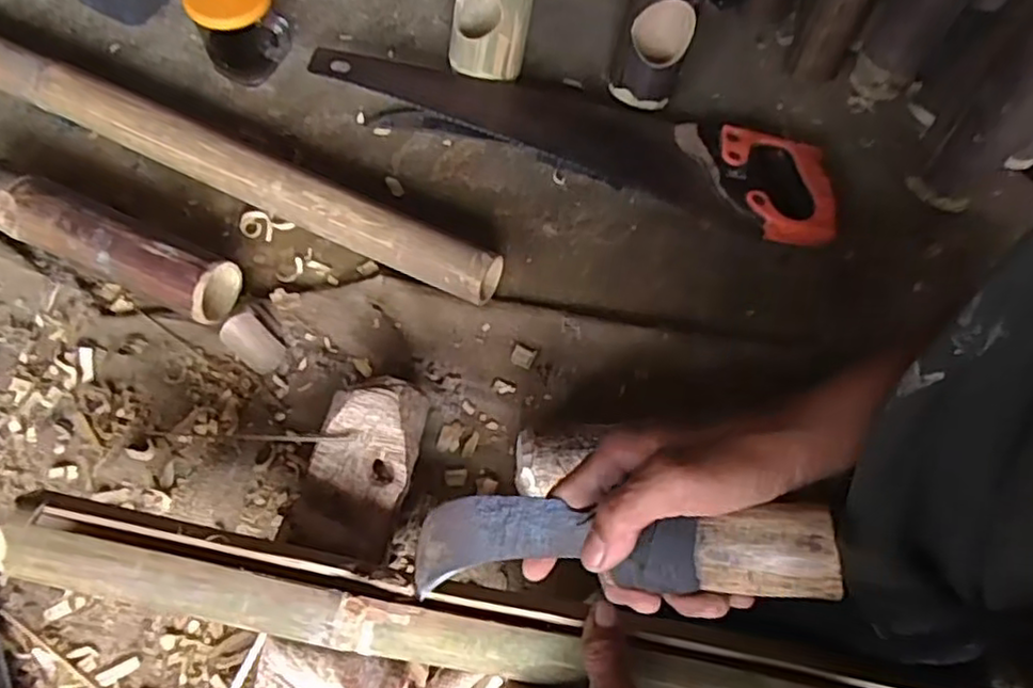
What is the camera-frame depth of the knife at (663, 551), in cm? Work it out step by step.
Edge pixels: (417, 546), (837, 549)
True size across the line of sight ≈ 22.5 cm
Size in pixels = sqrt((837 - 417)^2 + (549 - 546)^2) = 420 px
Focal length ≈ 710 px
Depth = focal length * true size / size in pixels = 710 * 22.5 / 420 = 38.0 cm
